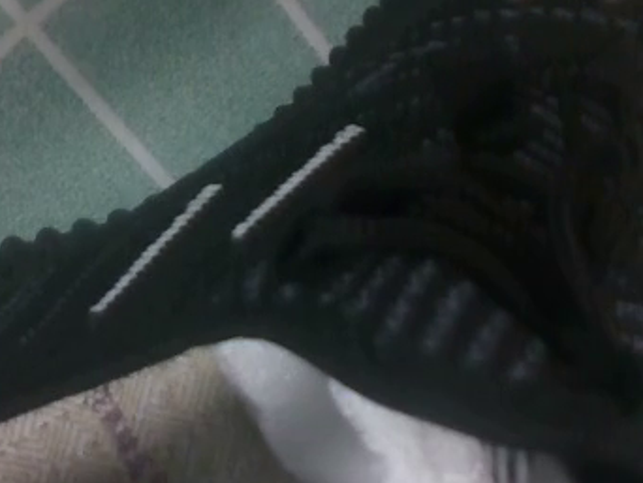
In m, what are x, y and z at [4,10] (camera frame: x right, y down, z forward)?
(-0.056, -0.041, 0.200)

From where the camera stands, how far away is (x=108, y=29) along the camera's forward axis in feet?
0.677

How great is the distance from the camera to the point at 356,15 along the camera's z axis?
220mm

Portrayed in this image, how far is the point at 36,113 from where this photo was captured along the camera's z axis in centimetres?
20.4

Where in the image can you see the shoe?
[439, 258]

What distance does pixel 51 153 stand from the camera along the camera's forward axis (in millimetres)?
205

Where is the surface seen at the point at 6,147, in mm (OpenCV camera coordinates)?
(-57, -17, 202)

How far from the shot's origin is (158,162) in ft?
0.693

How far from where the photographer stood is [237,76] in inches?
8.45

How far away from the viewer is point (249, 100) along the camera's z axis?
216 millimetres

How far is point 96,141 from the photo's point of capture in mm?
208
